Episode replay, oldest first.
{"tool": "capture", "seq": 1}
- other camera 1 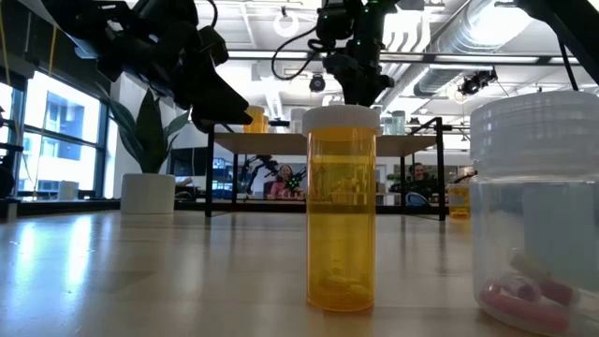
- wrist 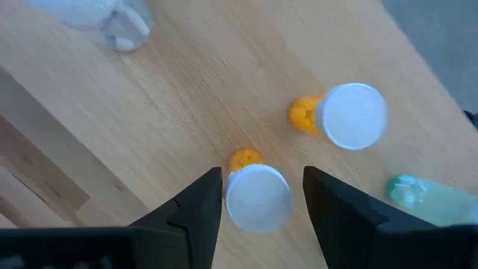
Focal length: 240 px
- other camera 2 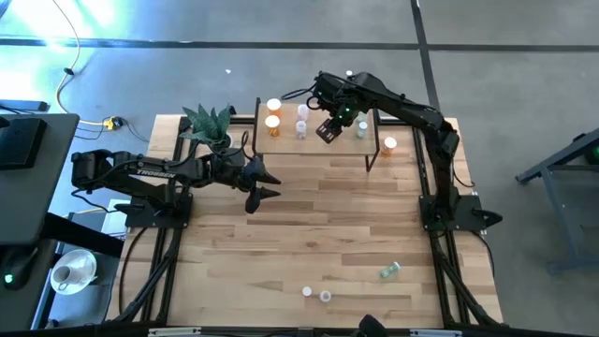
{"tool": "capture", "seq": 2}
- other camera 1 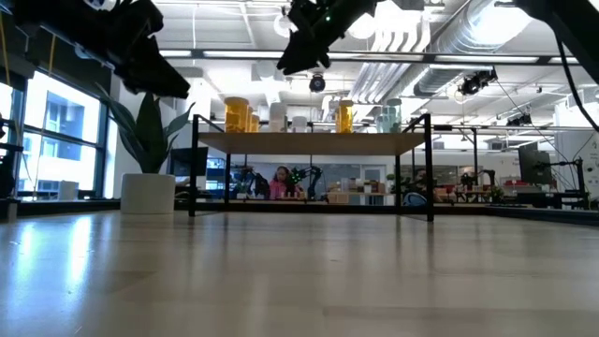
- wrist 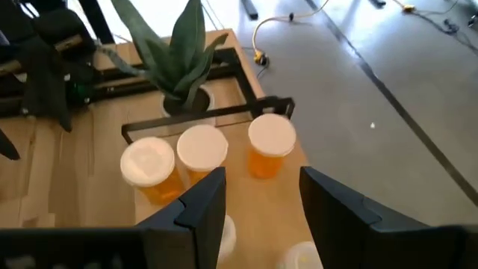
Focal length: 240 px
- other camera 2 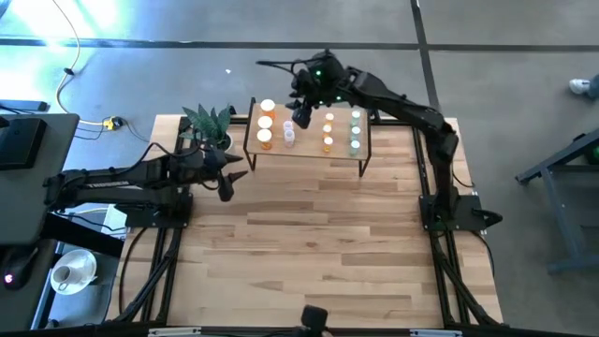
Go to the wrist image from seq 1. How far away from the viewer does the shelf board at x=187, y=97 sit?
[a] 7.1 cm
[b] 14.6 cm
[b]
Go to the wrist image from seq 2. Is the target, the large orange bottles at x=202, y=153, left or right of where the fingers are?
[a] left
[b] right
[a]
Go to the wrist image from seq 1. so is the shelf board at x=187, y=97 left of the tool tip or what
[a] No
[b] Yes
[b]
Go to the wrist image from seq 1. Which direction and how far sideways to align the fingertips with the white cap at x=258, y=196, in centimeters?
0.5 cm to the left
